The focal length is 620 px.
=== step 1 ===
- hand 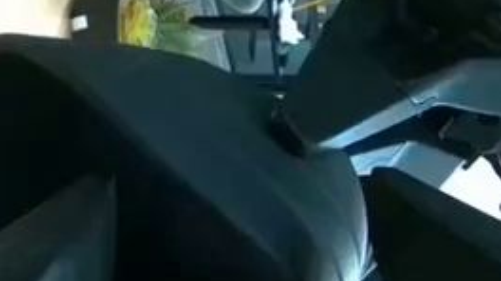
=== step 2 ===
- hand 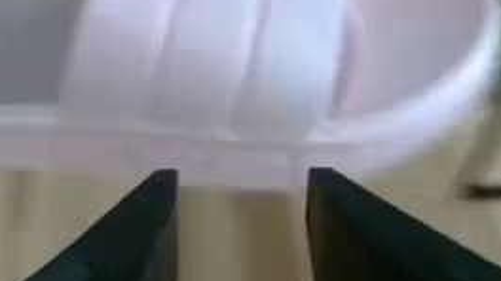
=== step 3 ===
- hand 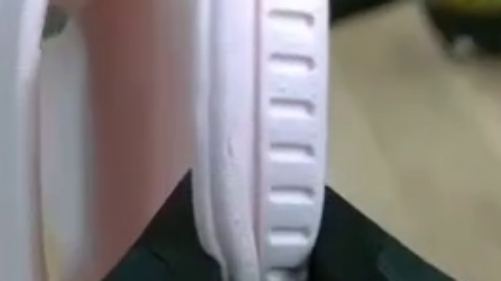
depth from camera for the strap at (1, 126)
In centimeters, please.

11.4 centimeters

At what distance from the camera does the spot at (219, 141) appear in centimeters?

7.9 centimeters

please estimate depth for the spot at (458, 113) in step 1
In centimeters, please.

20.0 centimeters

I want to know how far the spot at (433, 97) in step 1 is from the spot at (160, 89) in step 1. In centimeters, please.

7.9 centimeters

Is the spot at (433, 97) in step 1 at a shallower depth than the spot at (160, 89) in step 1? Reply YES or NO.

NO

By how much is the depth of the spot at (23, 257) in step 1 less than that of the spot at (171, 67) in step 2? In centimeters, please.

9.3 centimeters

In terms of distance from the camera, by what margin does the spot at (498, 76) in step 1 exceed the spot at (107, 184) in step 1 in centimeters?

8.1 centimeters

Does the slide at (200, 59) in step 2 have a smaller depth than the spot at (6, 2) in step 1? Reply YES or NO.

YES

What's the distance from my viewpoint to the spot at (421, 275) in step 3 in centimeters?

7.1 centimeters

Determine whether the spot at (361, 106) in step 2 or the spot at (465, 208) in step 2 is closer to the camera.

The spot at (361, 106) in step 2

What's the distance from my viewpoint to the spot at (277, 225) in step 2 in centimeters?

40.9 centimeters

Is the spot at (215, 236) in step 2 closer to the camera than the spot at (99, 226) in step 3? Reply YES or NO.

NO

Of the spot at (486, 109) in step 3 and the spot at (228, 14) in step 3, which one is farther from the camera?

The spot at (486, 109) in step 3

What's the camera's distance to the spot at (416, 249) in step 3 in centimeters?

38.3 centimeters

